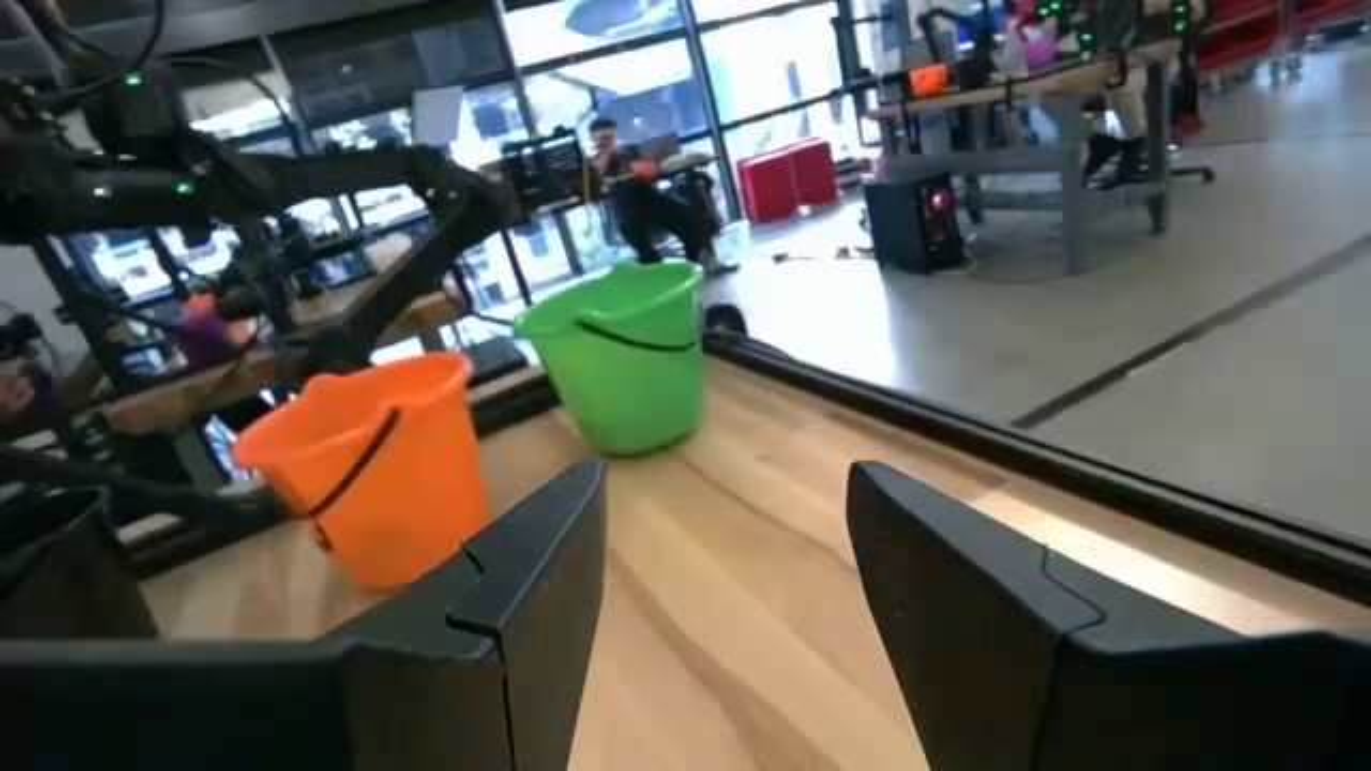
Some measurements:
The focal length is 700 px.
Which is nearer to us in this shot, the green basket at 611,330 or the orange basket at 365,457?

The orange basket.

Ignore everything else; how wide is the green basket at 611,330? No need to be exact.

130 millimetres.

